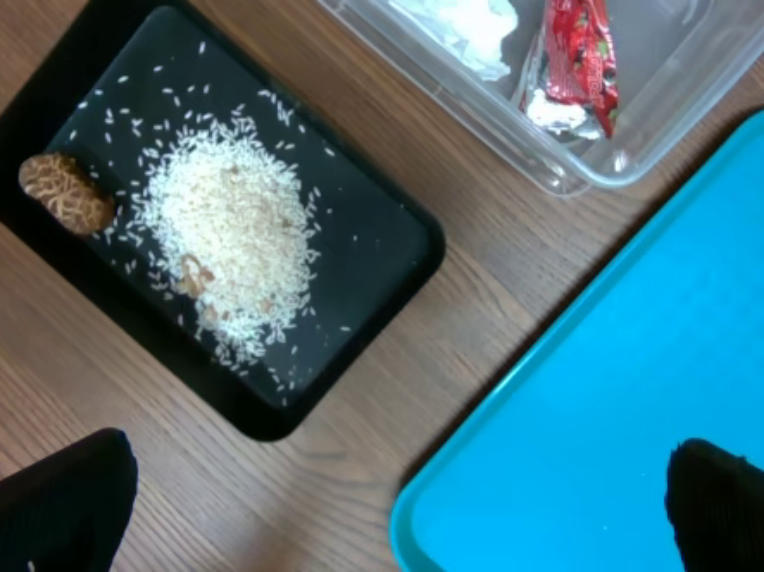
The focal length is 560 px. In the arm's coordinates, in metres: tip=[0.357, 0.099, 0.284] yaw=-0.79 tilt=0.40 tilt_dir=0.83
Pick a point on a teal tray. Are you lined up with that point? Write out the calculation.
Teal tray: pixel (752, 338)
Where the gripper would land: (413, 288)
Gap right in the image ~ 0.230 m
Gap up in the image ~ -0.032 m
Image right, in the arm's axes = (cos(yaw), sin(yaw)) = (cos(-0.79), sin(-0.79)) = (0.704, -0.710)
Image up, in the arm's axes = (-sin(yaw), cos(yaw)) = (0.710, 0.704)
Move = gap right * image right + gap up * image up = 0.230 * (0.704, -0.710) + (-0.032) * (0.710, 0.704) = (0.139, -0.186) m
Target = tip + move = (0.357, 0.099) + (0.139, -0.186) = (0.496, -0.087) m
Distance to move = sqrt(0.139**2 + (-0.186)**2) = 0.232 m
Lined up (within 0.02 m)? 0.232 >= 0.02, so no
